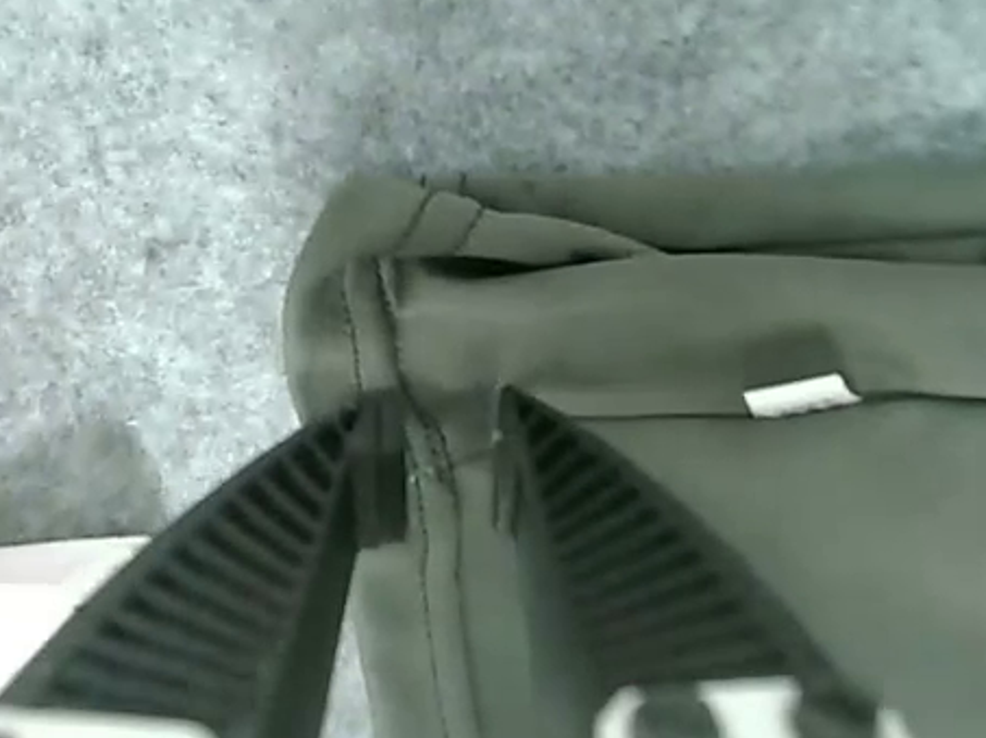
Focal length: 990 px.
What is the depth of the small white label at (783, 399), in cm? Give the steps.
True size ≈ 1.6 cm
Endpoints: (747, 407), (847, 387)
Apparent size = sqrt((847 - 747)^2 + (407 - 387)^2) = 102 px
Depth = focal length * true size / apparent size = 990 * 1.6 / 102 = 15.5 cm
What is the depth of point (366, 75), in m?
0.172
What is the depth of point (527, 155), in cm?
17.5
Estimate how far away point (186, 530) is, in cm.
10.3
